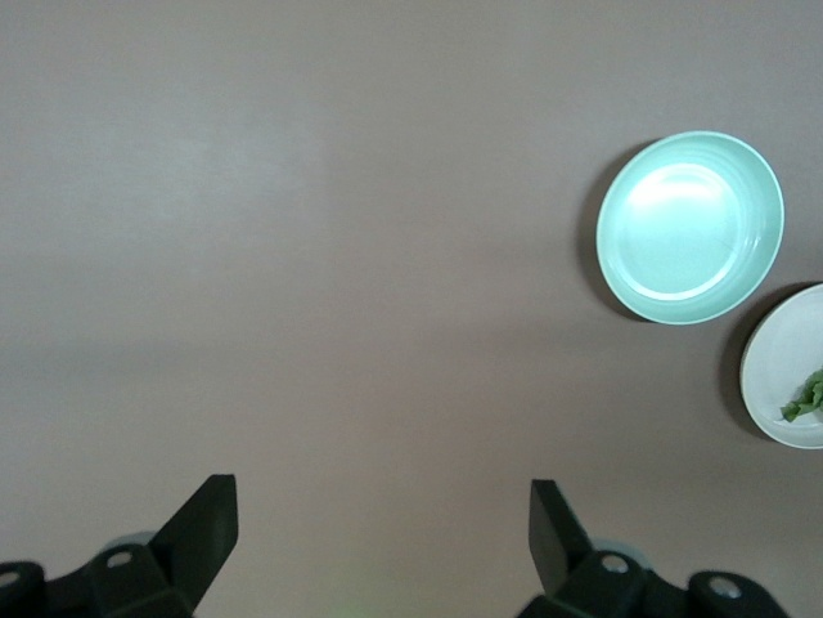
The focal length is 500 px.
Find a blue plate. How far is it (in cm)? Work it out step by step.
Pixel: (689, 224)
Opposite edges: (619, 298), (760, 157)
Span in the image = sqrt((760 - 619)^2 + (298 - 157)^2) = 199 px
True span ≈ 19.7 cm
Depth = focal length * true span / span in the image = 500 * 19.7 / 199 = 49.5 cm
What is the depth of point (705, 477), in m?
0.609
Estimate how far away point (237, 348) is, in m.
0.552
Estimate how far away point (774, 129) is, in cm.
52.0
